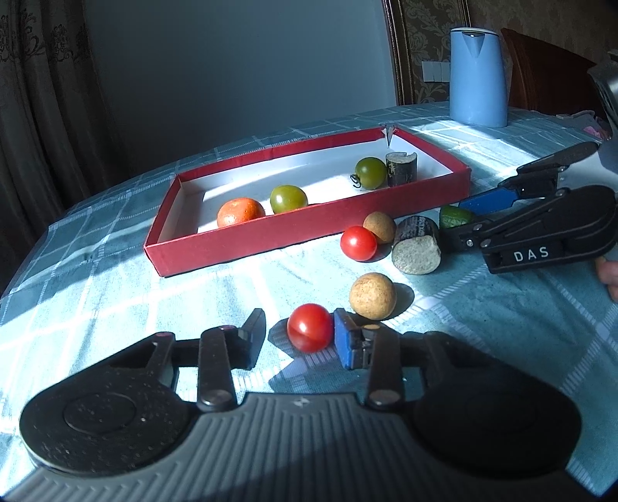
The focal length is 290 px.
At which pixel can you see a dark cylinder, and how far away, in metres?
(402, 168), 0.282 metres

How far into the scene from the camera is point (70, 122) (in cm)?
76.6

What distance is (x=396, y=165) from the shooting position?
0.283 meters

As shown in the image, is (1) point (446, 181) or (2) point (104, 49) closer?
(1) point (446, 181)

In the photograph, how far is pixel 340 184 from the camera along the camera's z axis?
329mm

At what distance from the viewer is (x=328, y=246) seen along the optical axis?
9.28 inches

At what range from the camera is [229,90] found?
102.0 cm

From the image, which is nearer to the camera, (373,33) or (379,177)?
(379,177)

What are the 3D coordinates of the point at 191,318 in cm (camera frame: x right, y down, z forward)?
(-7.9, 5.2, 19.1)

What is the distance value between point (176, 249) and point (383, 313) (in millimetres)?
166

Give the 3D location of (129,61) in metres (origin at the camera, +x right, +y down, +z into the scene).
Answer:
(-0.728, -0.779, 0.873)

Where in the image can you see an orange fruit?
(240, 211)

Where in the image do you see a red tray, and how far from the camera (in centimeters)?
(247, 241), 23.2 centimeters

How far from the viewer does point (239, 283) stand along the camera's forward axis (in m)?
0.217

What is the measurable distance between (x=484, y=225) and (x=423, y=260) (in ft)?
0.159

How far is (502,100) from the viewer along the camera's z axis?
467 mm

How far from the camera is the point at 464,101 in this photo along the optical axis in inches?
20.03

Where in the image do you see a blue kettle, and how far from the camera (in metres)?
[478,77], 0.456 metres

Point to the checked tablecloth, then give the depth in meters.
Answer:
[116,294], 0.225 meters

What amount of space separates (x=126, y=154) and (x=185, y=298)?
122.0cm

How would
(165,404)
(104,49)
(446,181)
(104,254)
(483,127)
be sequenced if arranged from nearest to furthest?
(165,404) → (446,181) → (104,254) → (483,127) → (104,49)

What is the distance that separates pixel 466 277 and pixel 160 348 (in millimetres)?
186
